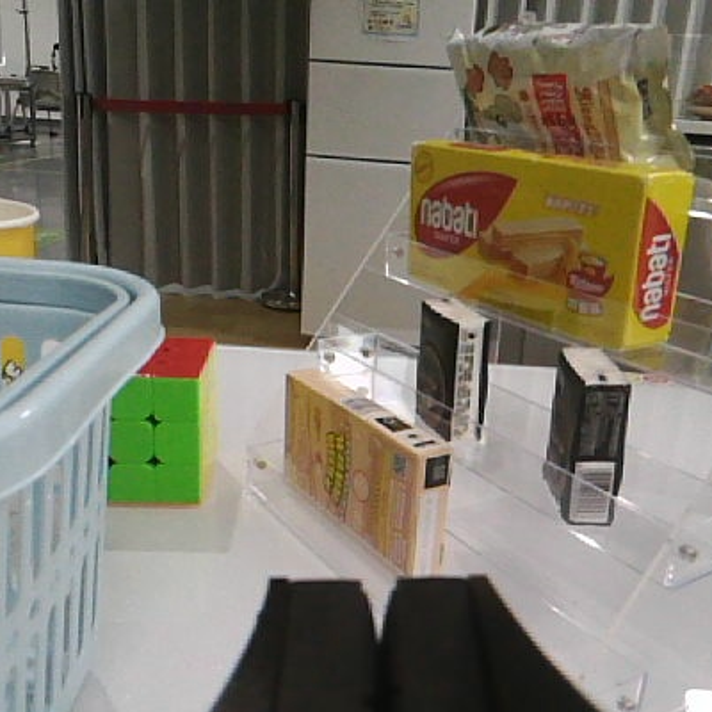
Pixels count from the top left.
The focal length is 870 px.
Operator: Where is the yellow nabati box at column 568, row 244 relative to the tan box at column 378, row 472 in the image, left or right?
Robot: right
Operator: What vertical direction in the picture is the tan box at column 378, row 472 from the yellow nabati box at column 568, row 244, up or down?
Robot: down
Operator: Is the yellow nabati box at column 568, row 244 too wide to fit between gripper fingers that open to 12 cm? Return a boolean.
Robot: False
